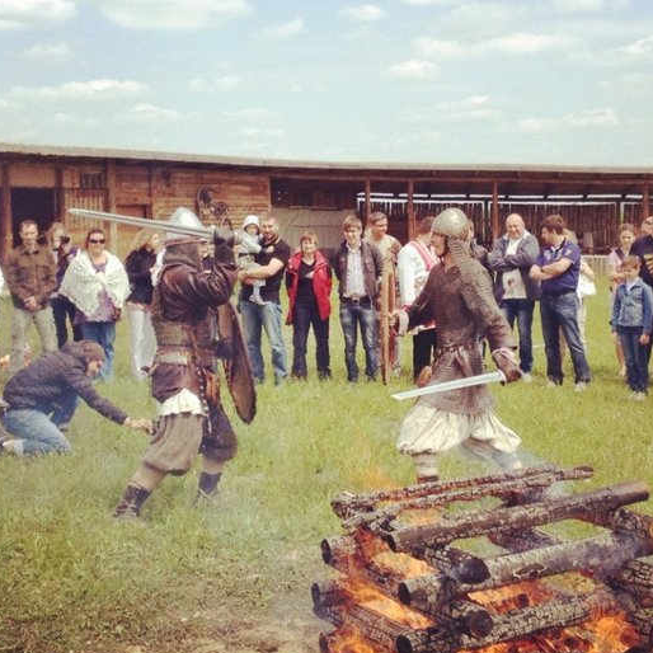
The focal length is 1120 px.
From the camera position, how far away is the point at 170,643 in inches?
225

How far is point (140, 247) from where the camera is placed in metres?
12.4

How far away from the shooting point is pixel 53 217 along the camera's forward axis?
953 inches

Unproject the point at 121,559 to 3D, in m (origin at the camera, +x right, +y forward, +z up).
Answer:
(-1.22, 6.77, -1.38)

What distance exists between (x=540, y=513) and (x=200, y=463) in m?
4.71

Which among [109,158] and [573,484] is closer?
[573,484]

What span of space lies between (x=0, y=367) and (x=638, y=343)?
7.84 meters

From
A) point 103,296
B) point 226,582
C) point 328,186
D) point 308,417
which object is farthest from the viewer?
point 328,186

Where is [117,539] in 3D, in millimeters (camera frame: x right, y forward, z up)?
(-1297, 7064, -1319)

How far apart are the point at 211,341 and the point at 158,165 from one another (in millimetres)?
17480

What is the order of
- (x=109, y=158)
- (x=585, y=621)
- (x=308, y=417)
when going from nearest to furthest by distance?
(x=585, y=621)
(x=308, y=417)
(x=109, y=158)

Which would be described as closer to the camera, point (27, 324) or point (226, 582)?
point (226, 582)

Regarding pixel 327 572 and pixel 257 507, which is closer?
pixel 327 572

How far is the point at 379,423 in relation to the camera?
10329 millimetres

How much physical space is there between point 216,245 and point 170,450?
1.33 metres

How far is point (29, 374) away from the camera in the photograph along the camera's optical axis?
9.35 meters

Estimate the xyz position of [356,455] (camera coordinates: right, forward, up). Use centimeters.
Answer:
(24, 902, -103)

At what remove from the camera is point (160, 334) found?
7312 millimetres

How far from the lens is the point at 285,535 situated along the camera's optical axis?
7249mm

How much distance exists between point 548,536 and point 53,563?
306cm

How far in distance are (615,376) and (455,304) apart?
7.12 metres

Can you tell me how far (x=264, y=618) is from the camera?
19.9ft

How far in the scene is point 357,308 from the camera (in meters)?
12.6
